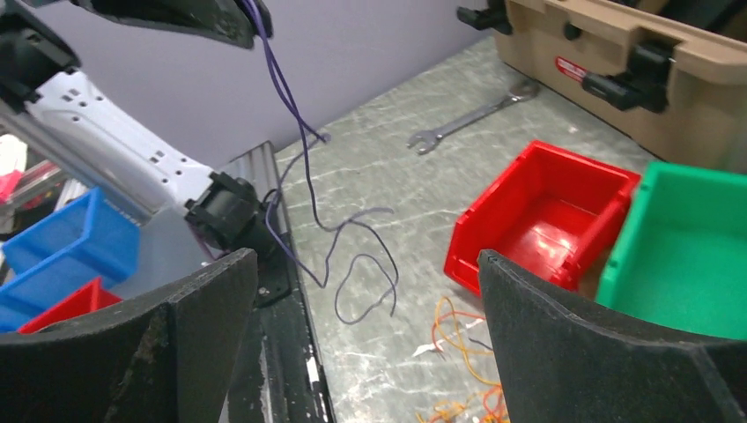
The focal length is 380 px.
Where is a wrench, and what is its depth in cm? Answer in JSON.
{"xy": [466, 119], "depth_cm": 62.1}
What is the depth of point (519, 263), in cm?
43.6
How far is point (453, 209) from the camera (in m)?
0.521
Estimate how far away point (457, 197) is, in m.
0.530
